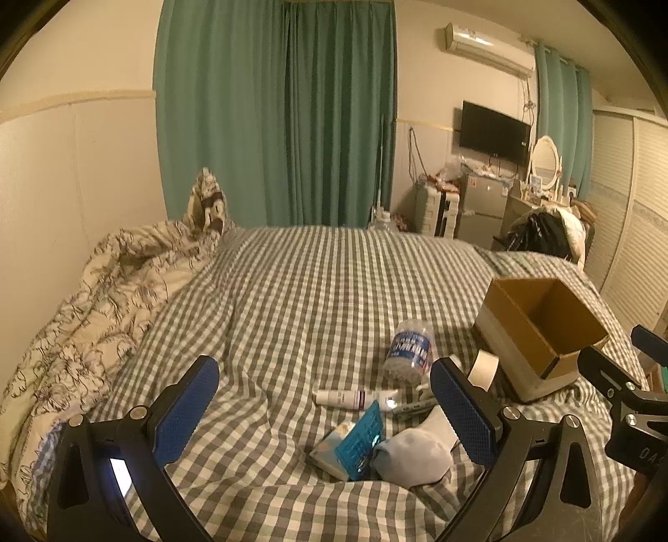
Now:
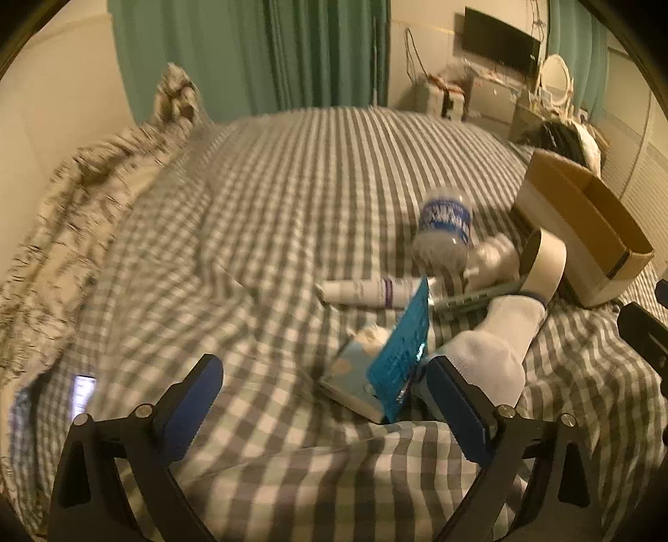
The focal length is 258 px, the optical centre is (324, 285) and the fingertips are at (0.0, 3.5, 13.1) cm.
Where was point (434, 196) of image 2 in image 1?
[402, 329]
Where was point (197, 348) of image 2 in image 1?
[238, 426]
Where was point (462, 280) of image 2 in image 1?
[418, 391]
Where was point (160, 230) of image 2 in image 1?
[196, 333]
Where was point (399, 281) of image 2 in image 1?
[370, 392]
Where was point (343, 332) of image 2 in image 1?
[328, 425]
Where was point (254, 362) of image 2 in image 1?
[270, 438]
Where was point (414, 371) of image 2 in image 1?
[370, 453]
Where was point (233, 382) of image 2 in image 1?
[258, 447]
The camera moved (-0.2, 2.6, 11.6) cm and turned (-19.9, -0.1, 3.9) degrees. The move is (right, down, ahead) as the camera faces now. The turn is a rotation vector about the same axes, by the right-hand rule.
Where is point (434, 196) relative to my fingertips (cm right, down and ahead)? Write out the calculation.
Same point in image 1: (402, 329)
Lens distortion: too large to triangulate
Depth ≈ 25.4 cm
Right of the camera ≈ 12.2 cm
Down from the camera ≈ -9.9 cm
Offset = (right, down, depth) - fingertips = (12.2, -9.9, 25.4) - (0.0, 3.5, 13.1) = (12.2, -13.4, 12.3) cm
Would closing now pinch that exact spot? no
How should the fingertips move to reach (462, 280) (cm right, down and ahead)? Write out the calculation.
Same point in image 1: (418, 391)
Lens distortion: noticeable, but triangulation still works here
Without the rotation = (418, 391) rotated by (19.9, 0.1, -3.9) degrees = (415, 290)
Disparity in x = 415 - 462 = -47 px
Pixels from centre = 415 - 324 = 91 px
Depth = (focal length * move right - pixels from centre * move ahead) / disparity = (258 * (-0.2) - 91 * 11.6) / (-47) = (-51.6 - 1055.6) / (-47) = -1107.2 / (-47) = 23.6 cm
Right of the camera ≈ 14.2 cm
Down from the camera ≈ -0.6 cm
Offset = (right, down, depth) - fingertips = (14.2, -0.6, 23.6) - (0.0, 3.5, 13.1) = (14.2, -4.1, 10.5) cm
Would closing now pinch that exact spot? no
